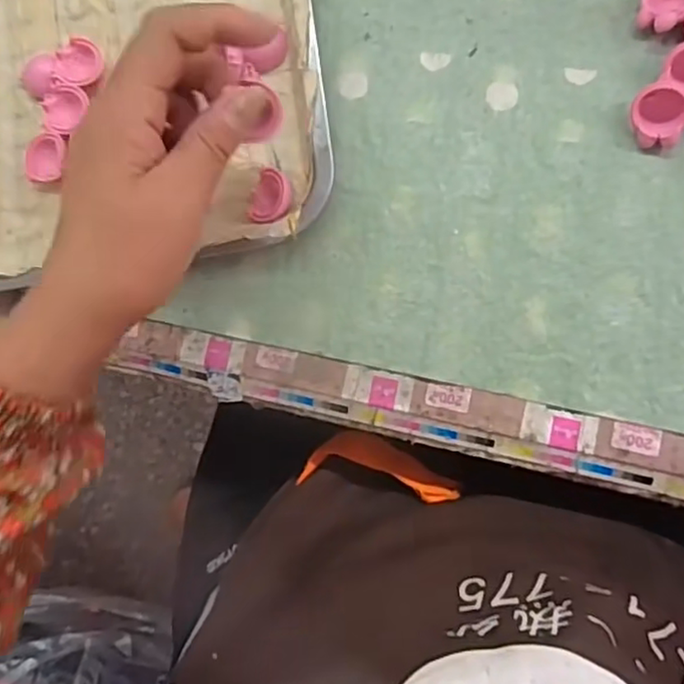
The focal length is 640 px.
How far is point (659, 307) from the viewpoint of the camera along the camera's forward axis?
325mm

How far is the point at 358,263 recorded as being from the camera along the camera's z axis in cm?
34.9

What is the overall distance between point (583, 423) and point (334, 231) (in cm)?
16.6

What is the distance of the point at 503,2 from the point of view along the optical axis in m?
0.34

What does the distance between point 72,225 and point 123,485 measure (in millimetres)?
1030

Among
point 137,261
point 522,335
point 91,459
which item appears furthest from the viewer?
point 522,335

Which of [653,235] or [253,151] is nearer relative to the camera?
[653,235]

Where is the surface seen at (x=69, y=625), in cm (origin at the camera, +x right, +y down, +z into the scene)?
(-41.2, 42.1, 103.2)

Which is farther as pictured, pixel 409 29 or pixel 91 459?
pixel 409 29

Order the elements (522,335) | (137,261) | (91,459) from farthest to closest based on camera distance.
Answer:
1. (522,335)
2. (91,459)
3. (137,261)

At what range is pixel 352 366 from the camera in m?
0.35

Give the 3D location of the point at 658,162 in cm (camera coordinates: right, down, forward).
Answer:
(16.7, -9.5, 32.2)

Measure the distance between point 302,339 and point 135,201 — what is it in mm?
132

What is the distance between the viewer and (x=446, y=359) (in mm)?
342

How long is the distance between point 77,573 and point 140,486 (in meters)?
0.18

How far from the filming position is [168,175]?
10.10 inches

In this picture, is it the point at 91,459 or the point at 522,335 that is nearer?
the point at 91,459

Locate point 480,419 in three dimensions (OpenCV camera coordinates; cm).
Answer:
(7.3, 3.9, 34.1)

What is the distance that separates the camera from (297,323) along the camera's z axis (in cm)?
35.5

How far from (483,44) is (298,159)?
123mm

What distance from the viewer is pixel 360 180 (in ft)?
1.15

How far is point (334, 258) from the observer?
0.35m

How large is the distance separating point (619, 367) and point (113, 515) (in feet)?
3.53
